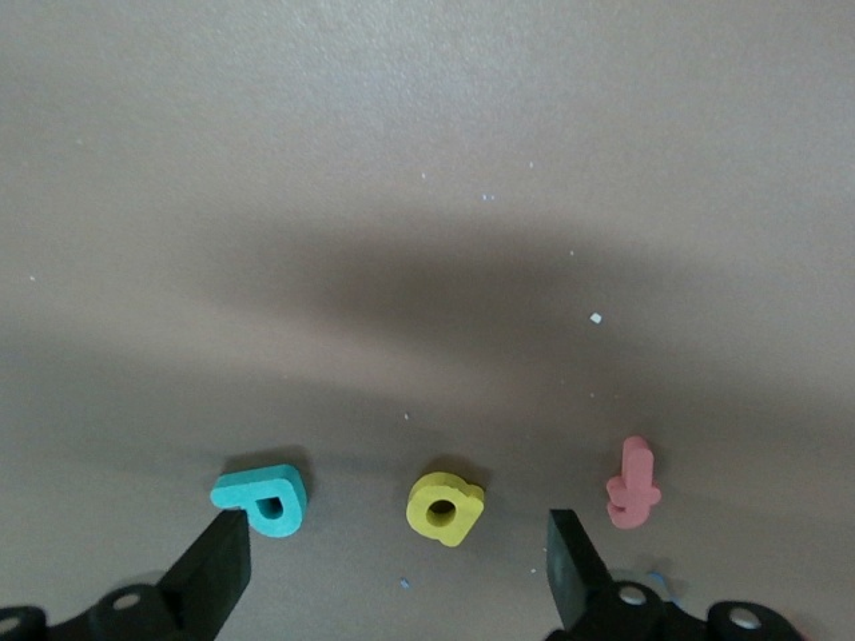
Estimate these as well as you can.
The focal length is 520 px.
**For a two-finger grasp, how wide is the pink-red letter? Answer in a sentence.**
In reality, the pink-red letter is 16 mm wide.

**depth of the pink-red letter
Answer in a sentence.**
From the lens, the pink-red letter is about 182 mm away.

